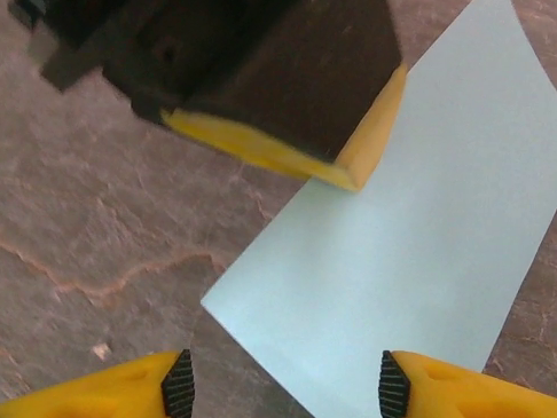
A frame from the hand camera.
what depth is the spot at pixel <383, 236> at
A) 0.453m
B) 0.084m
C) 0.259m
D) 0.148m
D)
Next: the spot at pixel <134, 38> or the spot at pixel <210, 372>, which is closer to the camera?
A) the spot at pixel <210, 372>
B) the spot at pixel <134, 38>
B)
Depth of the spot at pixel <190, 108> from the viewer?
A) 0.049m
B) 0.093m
B)
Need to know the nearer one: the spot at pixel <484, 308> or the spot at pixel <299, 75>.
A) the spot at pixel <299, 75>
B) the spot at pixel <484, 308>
A)
